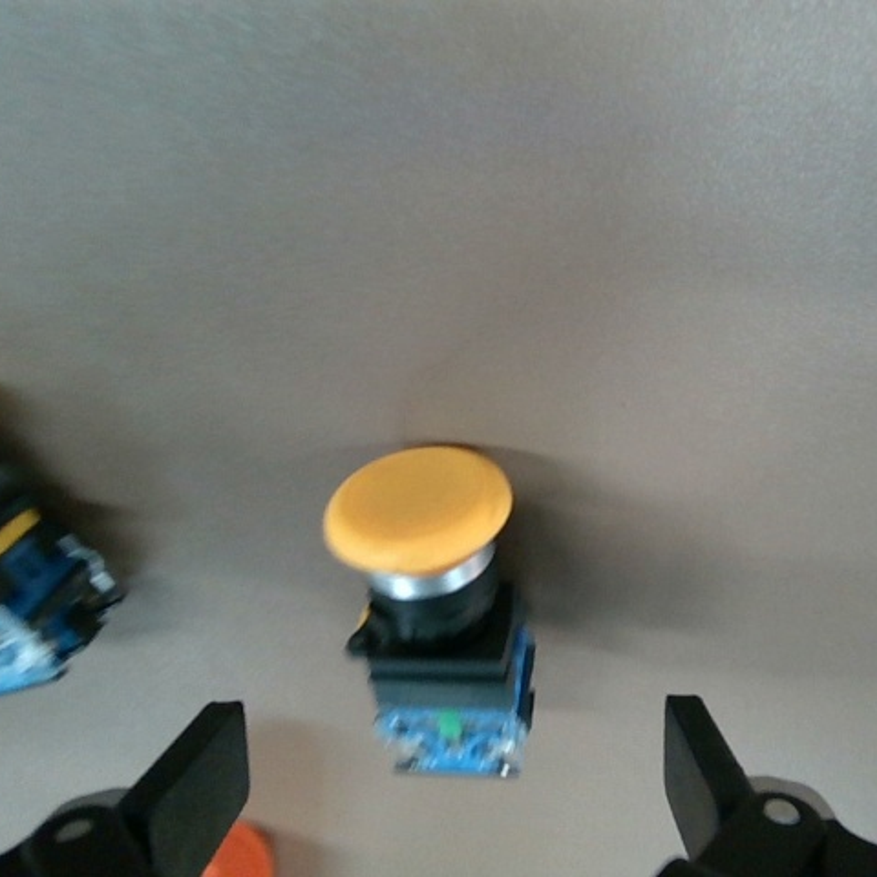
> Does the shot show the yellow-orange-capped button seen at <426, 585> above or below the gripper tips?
above
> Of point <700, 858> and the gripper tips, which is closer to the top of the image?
the gripper tips
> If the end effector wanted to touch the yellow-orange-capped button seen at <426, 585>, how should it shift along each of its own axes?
left: 0.6 cm, up: 3.6 cm, back: 1.7 cm
